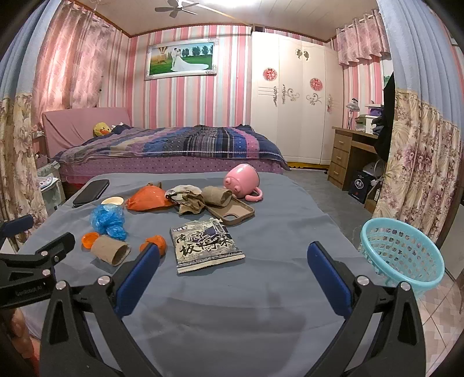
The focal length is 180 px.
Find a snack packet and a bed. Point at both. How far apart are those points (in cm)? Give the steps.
Snack packet: at (204, 245), depth ≈ 25.0 cm
Bed: at (174, 151), depth ≈ 116.7 cm
Offset across the image ≈ 50.2 cm
Depth offset = 116.7 − 25.0 = 91.7 cm
Distance = √(offset across the image² + depth offset²) = √(50.2² + 91.7²) = 104.5 cm
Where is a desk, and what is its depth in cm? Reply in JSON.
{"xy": [348, 157], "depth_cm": 172.1}
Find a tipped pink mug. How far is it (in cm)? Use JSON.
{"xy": [242, 180], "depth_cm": 42.1}
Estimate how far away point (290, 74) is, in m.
2.136
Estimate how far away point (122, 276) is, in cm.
6.7
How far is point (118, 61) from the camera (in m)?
2.089
